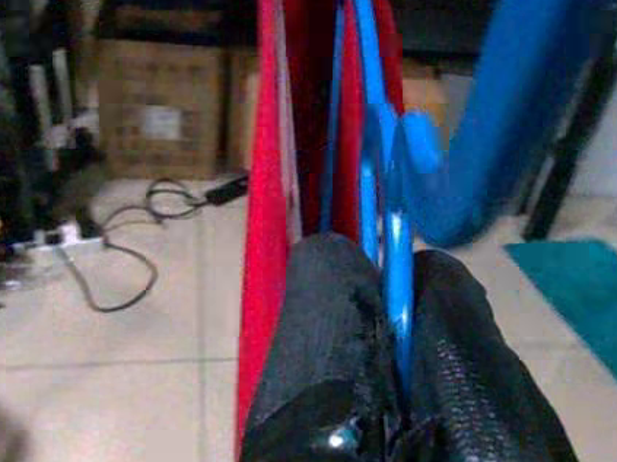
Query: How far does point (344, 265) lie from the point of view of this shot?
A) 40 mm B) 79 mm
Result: B)
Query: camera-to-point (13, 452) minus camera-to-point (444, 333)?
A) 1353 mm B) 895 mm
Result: B)
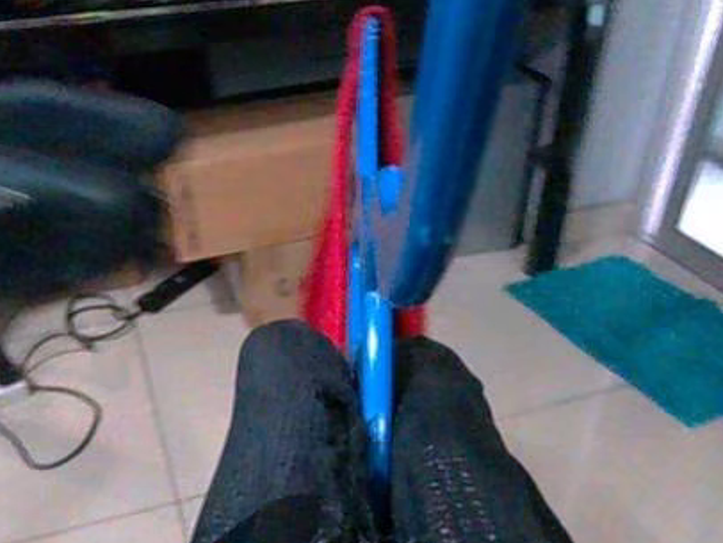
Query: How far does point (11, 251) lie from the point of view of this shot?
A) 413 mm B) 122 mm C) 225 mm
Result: B)
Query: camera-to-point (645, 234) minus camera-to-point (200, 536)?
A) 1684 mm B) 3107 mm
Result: A)
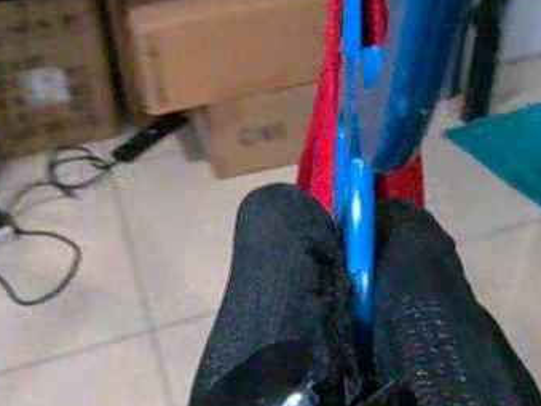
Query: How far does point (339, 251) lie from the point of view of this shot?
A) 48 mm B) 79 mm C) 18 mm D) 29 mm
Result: B)
